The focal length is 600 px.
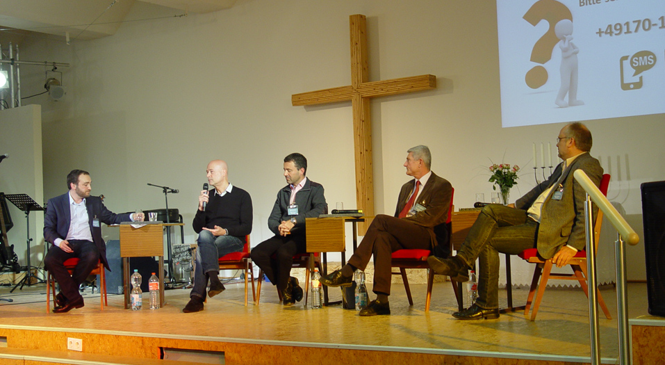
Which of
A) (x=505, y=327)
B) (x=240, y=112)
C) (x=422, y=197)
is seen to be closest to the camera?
(x=505, y=327)

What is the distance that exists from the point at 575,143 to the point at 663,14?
85.7 inches

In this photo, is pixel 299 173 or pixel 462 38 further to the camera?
pixel 462 38

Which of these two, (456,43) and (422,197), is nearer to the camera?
(422,197)

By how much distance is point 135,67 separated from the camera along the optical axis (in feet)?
27.6

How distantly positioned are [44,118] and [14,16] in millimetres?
2462

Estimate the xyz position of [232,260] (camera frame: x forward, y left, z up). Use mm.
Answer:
(4547, 763, -593)

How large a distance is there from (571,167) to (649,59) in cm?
213

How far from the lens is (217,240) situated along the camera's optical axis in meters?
4.57

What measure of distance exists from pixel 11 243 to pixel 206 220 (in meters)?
5.40

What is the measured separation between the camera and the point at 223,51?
757 centimetres

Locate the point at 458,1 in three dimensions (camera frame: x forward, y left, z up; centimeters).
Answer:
(590, -125, 179)

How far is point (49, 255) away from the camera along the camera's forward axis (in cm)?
460

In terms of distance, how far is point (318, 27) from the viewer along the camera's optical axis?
6.82 meters

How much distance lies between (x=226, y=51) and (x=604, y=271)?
200 inches

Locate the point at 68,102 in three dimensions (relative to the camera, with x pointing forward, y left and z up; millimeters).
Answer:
(9289, 4112, 1245)

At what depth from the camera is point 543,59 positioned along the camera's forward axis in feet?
17.9

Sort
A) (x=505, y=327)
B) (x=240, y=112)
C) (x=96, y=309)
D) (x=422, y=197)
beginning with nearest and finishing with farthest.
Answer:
(x=505, y=327), (x=422, y=197), (x=96, y=309), (x=240, y=112)

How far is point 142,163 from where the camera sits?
8344mm

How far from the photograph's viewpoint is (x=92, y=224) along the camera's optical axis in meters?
4.93

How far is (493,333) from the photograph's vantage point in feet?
9.86

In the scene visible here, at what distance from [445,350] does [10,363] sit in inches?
107

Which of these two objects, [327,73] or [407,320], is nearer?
[407,320]
